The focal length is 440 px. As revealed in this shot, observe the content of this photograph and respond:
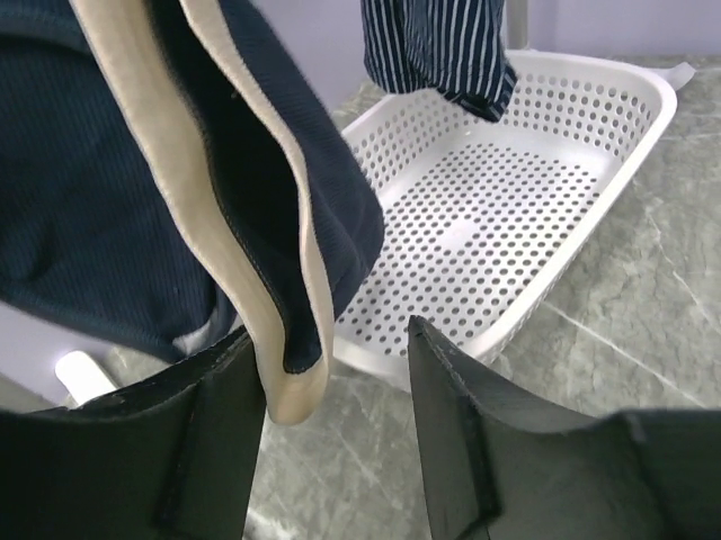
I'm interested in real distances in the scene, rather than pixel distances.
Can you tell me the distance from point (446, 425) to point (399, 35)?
0.274 metres

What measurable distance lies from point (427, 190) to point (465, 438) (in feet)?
1.337

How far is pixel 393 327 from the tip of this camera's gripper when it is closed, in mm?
213

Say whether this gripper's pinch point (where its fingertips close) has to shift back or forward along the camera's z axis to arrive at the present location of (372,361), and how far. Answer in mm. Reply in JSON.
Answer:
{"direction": "forward", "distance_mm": 99}

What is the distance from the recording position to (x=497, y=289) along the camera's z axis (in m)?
0.357

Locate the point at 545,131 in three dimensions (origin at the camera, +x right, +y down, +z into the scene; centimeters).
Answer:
(19.4, -14.8, 45.5)

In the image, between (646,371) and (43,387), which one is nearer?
(646,371)

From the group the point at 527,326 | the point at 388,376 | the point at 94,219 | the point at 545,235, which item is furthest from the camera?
the point at 545,235

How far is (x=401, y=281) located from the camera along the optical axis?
38.9 centimetres

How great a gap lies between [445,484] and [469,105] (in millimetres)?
254

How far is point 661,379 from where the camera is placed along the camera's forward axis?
0.937 feet

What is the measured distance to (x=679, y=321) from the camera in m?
0.307

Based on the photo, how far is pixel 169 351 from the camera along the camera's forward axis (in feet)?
0.484

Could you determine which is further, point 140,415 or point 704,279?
point 704,279

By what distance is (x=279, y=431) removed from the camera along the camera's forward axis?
0.330m

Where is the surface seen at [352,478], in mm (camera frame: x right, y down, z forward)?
(-5, 138, 294)

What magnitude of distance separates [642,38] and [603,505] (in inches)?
27.69

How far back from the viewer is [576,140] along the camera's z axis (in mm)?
434

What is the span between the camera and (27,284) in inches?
5.23

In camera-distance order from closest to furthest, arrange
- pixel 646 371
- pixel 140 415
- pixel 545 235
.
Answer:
pixel 140 415, pixel 646 371, pixel 545 235

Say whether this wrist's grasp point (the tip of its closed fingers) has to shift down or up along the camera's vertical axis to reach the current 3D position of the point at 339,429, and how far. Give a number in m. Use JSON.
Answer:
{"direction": "down", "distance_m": 0.096}

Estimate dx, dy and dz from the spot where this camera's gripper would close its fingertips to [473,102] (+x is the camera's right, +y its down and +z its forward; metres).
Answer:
(0.079, -0.126, 0.130)

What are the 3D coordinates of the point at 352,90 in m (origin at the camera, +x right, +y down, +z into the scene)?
(-0.010, -0.275, 0.661)

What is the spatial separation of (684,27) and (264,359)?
0.672m

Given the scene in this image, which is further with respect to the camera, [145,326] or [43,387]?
[43,387]

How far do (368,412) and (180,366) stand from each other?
0.799 ft

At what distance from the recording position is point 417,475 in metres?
0.286
